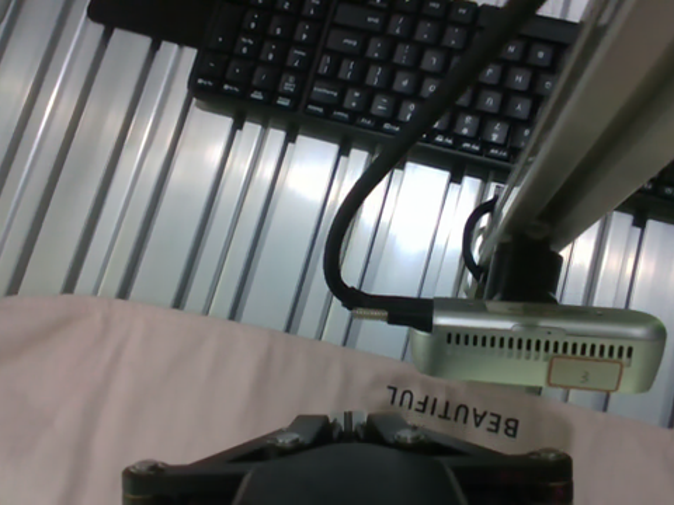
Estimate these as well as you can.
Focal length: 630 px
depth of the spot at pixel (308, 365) Approximately 41.1 cm
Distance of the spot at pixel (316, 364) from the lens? Approximately 41.0 cm
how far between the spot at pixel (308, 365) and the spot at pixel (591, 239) Approximately 20.1 cm
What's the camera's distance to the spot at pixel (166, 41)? Approximately 47.2 cm
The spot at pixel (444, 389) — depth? Approximately 39.5 cm
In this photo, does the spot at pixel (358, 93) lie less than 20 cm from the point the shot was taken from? Nope
